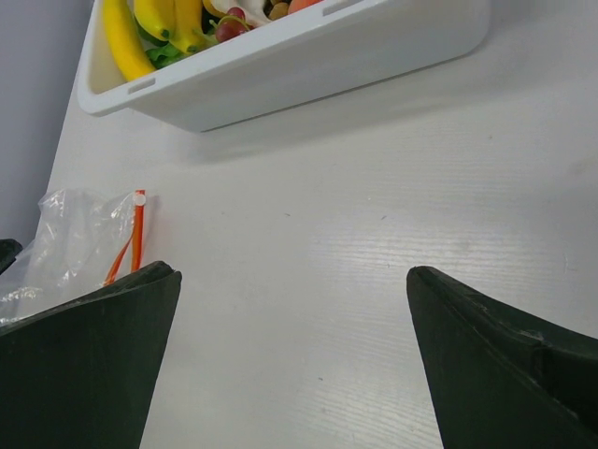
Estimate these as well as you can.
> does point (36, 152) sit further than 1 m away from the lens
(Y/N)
N.
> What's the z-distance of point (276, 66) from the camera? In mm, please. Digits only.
362
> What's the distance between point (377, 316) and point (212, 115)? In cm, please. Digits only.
29.2
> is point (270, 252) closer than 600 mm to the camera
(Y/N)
Y.
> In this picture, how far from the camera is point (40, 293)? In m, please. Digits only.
0.641
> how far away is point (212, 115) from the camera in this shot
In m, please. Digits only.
0.471
